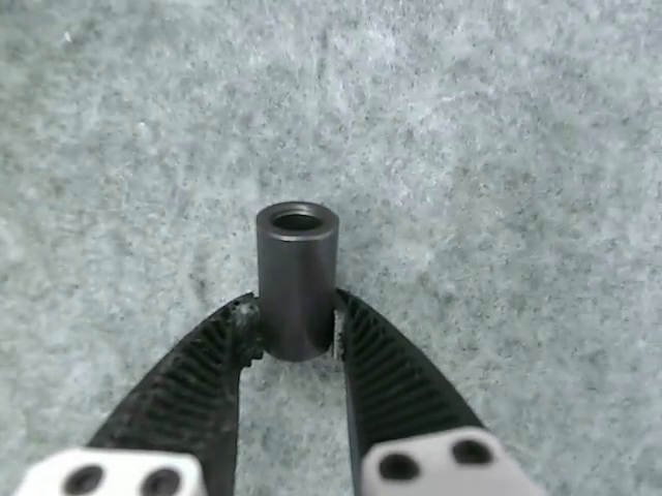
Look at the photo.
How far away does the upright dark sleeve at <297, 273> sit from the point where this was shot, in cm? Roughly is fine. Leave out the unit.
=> 11
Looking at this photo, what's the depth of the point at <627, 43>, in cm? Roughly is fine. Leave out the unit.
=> 15
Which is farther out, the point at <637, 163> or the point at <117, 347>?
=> point at <637, 163>
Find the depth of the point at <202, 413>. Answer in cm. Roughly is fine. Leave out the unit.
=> 9
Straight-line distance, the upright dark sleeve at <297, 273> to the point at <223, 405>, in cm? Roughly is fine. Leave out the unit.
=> 3
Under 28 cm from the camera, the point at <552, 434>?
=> yes
